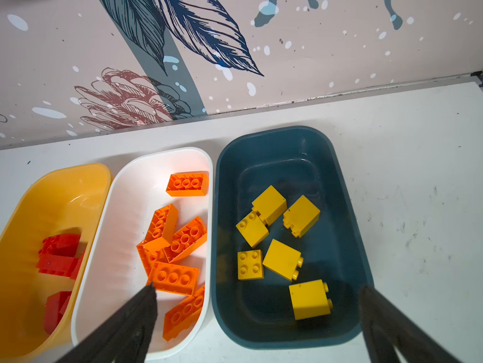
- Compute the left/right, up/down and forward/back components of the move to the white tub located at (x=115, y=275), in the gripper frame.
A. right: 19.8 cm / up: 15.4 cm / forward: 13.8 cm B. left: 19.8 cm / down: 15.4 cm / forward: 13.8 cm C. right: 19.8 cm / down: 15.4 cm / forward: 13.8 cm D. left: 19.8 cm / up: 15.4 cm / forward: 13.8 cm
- B.
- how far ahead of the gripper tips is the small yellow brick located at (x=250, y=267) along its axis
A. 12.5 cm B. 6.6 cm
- A.
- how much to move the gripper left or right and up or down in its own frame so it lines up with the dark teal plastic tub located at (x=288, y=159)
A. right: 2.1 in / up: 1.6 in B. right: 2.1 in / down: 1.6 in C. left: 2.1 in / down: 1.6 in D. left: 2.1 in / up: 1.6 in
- B.
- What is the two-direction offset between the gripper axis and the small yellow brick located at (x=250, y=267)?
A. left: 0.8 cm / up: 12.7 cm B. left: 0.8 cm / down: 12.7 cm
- B.
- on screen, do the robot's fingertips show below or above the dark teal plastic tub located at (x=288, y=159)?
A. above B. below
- B.
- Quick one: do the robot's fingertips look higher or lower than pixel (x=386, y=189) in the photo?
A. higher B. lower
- B.
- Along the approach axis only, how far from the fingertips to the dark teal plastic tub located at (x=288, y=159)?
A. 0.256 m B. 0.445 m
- A.
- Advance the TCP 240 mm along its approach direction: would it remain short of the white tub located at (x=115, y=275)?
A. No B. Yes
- A.
